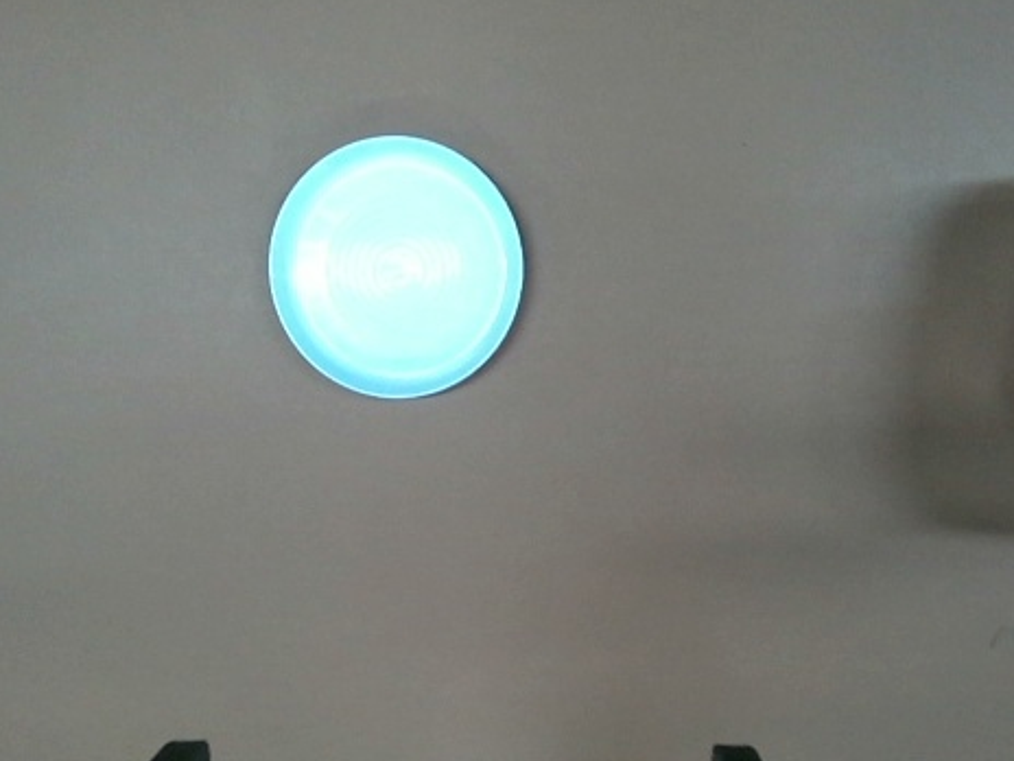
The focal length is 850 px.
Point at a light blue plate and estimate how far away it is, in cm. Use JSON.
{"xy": [398, 243], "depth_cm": 61.8}
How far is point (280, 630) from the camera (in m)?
0.69
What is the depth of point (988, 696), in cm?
66.9
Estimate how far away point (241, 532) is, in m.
0.67
